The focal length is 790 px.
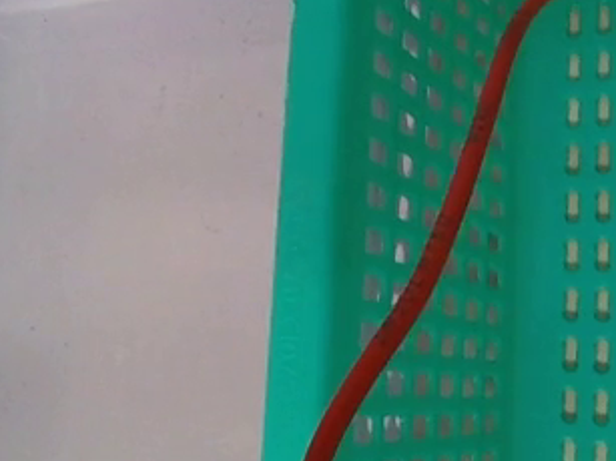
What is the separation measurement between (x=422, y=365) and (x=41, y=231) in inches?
7.76

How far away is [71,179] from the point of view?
327 millimetres

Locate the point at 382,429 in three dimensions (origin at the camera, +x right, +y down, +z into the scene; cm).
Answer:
(1.7, 4.5, 17.6)

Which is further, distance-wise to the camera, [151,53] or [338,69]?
[151,53]

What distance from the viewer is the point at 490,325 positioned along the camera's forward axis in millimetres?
228

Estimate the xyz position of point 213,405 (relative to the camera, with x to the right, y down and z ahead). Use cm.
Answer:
(-3.4, 6.3, 28.2)

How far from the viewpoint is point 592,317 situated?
0.773 ft

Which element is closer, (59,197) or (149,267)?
(149,267)

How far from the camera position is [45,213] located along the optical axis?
33.0 cm

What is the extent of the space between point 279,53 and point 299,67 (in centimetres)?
13.1

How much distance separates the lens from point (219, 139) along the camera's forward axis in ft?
0.99

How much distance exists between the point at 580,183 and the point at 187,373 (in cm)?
15.2

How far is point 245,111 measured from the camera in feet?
0.98

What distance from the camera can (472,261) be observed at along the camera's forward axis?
22.3 centimetres

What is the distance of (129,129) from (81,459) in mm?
132

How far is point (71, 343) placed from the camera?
31.2cm

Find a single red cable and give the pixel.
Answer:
(428, 259)

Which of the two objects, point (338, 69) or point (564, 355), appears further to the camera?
point (564, 355)
